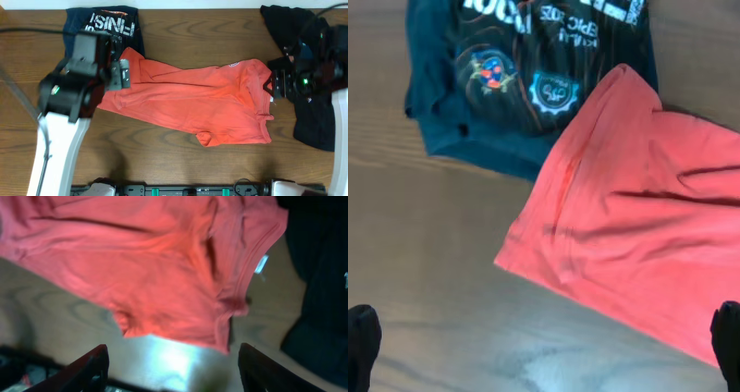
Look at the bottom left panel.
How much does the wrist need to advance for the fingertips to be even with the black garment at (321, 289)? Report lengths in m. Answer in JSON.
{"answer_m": 0.205}
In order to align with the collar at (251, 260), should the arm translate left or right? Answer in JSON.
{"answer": "right"}
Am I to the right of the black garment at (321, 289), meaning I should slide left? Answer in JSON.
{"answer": false}
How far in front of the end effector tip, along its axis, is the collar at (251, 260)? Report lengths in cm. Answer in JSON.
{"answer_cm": 25.5}
